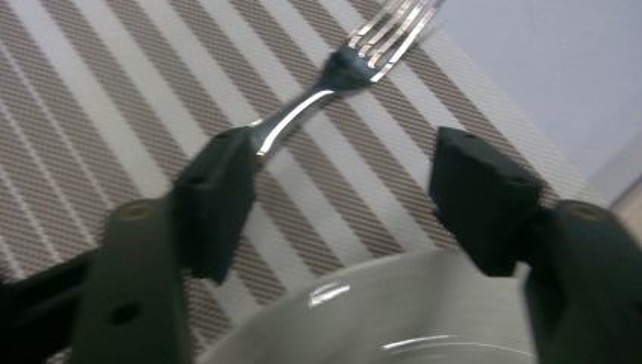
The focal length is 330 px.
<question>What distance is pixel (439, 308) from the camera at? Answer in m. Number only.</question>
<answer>0.097</answer>
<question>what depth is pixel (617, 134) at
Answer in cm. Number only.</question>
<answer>14.7</answer>
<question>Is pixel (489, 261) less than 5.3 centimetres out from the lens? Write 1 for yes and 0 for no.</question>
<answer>0</answer>
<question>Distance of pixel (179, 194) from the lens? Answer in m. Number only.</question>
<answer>0.074</answer>
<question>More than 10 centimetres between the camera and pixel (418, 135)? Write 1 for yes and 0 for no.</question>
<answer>1</answer>
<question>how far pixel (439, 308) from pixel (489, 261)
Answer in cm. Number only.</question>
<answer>2.6</answer>
